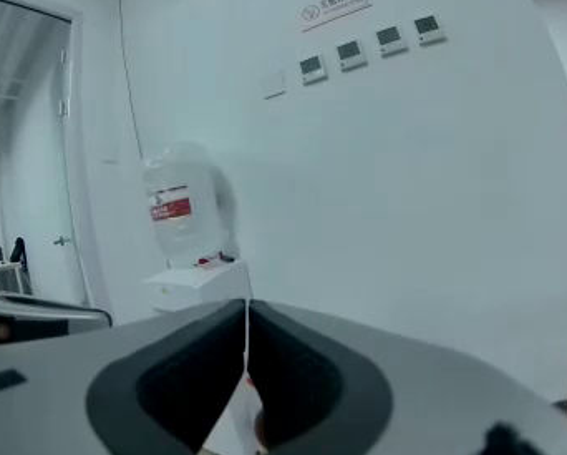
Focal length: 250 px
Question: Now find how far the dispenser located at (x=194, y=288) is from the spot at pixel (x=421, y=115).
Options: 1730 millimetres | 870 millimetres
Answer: 870 millimetres

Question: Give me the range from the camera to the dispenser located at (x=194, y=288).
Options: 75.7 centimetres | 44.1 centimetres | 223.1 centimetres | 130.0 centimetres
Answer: 75.7 centimetres

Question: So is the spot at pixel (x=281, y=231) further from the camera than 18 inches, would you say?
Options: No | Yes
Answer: Yes

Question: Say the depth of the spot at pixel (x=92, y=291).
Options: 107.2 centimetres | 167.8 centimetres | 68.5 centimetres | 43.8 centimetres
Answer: 107.2 centimetres

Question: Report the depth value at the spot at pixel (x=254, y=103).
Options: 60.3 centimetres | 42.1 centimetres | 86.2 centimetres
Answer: 86.2 centimetres

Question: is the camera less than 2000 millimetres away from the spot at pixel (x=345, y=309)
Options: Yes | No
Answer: Yes

